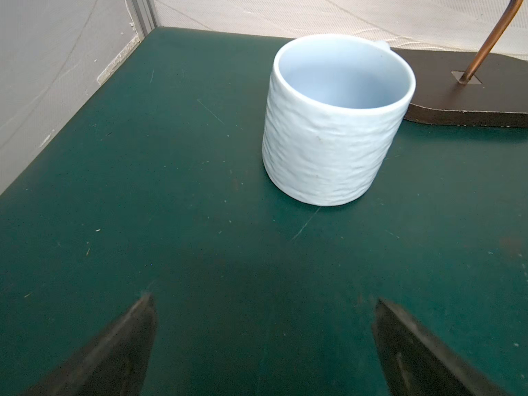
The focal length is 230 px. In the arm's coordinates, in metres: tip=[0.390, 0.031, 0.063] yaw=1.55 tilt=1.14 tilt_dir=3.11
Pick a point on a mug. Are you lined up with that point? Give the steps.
Mug: pixel (341, 82)
Going straight down, the gripper lands at: (265, 334)
Offset right in the image ≈ 0.063 m
Offset up in the image ≈ 0.161 m
Image right, in the arm's axes = (cos(yaw), sin(yaw)) = (cos(1.55), sin(1.55)) = (0.021, 1.000)
Image up, in the arm's axes = (-sin(yaw), cos(yaw)) = (-1.000, 0.021)
Move = offset right * image right + offset up * image up = 0.063 * (0.021, 1.000) + 0.161 * (-1.000, 0.021) = (-0.160, 0.066) m
Goal = tip + move = (0.390, 0.031) + (-0.160, 0.066) = (0.230, 0.097) m
Distance to move = sqrt((-0.160)^2 + 0.066^2) = 0.173 m
Lined up (within 0.02 m)? 0.173 >= 0.02, so no
